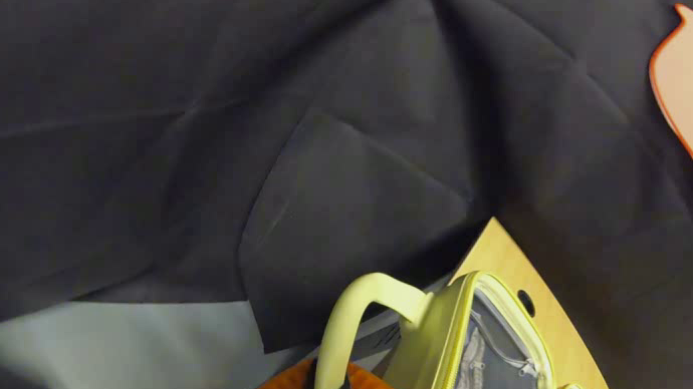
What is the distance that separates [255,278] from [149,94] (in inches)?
26.16

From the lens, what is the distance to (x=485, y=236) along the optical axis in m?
0.548

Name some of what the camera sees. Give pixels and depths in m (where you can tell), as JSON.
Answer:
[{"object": "wooden table", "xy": [500, 257], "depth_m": 0.528}, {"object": "grey floor", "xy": [118, 368], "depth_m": 0.598}, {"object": "small pale yellow suitcase", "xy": [436, 349]}]

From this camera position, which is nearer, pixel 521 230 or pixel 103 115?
pixel 103 115

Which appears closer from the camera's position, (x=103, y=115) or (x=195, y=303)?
(x=103, y=115)

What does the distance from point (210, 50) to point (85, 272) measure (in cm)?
56.2

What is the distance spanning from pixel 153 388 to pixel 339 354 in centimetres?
91.7

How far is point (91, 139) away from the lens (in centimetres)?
31.8

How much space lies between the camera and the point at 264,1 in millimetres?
323

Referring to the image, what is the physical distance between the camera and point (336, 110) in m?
0.565

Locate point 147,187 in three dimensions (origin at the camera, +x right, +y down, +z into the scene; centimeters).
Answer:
(-32.9, -2.2, 46.1)

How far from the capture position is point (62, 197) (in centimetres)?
34.0

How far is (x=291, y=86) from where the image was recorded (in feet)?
1.617

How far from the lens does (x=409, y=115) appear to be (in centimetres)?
57.4

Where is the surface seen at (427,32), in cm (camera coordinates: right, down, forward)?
(14.2, -32.5, 48.4)

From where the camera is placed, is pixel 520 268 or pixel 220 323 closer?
pixel 520 268

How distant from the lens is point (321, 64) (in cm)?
48.5

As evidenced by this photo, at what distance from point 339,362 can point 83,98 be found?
1.322 feet
